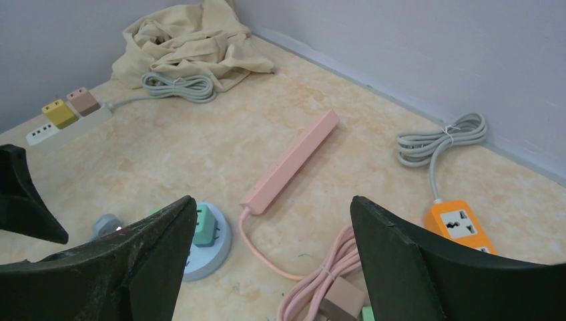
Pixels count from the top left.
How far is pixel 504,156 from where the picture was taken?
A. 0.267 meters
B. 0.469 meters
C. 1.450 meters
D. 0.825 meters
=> B. 0.469 meters
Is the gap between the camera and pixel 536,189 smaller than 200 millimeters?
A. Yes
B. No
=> B. No
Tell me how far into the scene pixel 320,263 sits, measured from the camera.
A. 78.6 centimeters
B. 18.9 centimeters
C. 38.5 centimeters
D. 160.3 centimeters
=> C. 38.5 centimeters
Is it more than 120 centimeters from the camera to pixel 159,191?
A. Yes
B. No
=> B. No
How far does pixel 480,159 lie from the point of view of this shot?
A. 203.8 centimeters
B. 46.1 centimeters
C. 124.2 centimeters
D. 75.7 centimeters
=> B. 46.1 centimeters
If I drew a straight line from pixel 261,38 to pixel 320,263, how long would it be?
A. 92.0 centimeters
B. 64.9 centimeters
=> B. 64.9 centimeters
